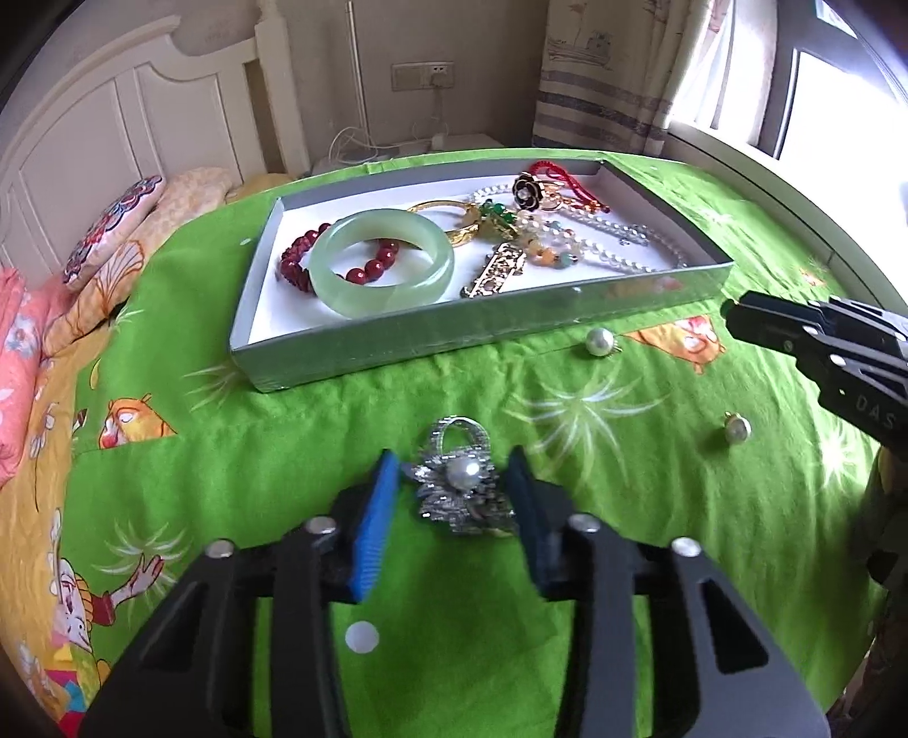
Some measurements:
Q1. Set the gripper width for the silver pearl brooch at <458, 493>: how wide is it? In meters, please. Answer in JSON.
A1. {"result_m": 0.029}

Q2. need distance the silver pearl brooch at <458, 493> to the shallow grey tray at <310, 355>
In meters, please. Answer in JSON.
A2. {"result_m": 0.082}

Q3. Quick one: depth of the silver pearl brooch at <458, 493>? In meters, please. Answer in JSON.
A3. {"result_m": 0.114}

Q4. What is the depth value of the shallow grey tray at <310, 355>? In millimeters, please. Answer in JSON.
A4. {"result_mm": 139}

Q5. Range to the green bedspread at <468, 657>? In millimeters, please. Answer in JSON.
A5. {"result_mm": 86}

